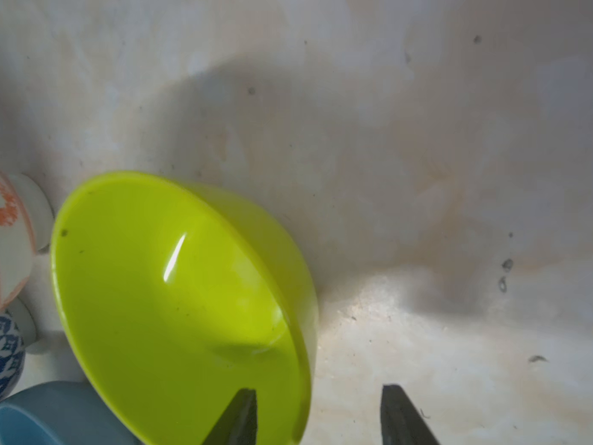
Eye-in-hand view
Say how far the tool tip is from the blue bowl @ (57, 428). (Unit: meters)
0.196 m
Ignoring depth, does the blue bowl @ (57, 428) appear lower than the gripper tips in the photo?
yes
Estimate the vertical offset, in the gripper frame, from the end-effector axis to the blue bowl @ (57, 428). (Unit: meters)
0.101 m down
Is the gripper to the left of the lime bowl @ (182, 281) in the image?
no
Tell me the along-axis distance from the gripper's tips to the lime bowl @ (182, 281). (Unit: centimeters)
5.1 cm
